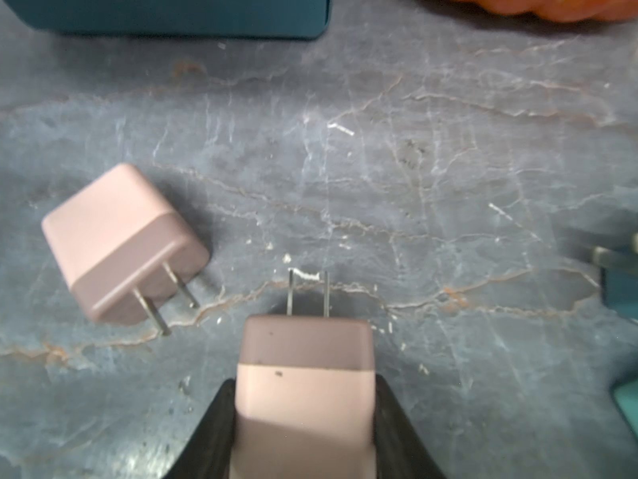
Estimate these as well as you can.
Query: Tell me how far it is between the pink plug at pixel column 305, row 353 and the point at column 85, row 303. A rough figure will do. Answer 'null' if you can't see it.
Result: 7 centimeters
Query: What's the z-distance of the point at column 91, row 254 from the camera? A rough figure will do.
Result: 9 centimeters
